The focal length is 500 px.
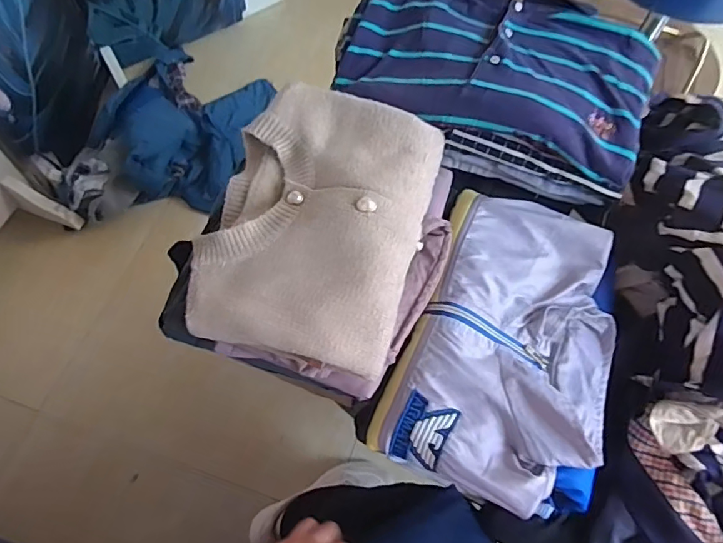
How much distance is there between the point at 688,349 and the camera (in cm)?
51.1

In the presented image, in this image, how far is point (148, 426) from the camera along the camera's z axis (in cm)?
101.6

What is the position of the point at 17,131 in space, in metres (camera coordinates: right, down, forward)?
(-0.680, -0.278, 0.991)

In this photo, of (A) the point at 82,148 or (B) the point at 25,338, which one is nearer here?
(B) the point at 25,338

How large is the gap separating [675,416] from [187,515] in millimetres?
854

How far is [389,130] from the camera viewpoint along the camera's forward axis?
0.497 meters

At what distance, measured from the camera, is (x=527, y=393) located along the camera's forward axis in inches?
18.03

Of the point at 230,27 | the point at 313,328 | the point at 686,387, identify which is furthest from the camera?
the point at 230,27

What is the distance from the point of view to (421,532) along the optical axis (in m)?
0.477

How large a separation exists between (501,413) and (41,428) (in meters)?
0.932

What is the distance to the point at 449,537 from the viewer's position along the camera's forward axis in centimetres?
47.3

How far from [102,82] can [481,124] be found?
1.136 m

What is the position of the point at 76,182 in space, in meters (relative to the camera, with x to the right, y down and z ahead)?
(-0.607, -0.190, 1.067)

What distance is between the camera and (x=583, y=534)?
0.507 m

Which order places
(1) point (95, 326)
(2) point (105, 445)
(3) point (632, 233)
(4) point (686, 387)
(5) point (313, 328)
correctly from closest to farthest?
1. (5) point (313, 328)
2. (4) point (686, 387)
3. (3) point (632, 233)
4. (2) point (105, 445)
5. (1) point (95, 326)

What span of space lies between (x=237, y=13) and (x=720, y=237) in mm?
1344

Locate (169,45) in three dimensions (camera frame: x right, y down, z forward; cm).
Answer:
(-51.9, -61.0, 135.5)

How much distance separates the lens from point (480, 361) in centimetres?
47.7

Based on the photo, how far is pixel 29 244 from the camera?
1102 mm

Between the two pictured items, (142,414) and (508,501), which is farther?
(142,414)

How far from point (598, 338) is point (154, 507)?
85.5 cm

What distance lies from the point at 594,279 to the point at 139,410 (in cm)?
90.5

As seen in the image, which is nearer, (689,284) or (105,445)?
(689,284)
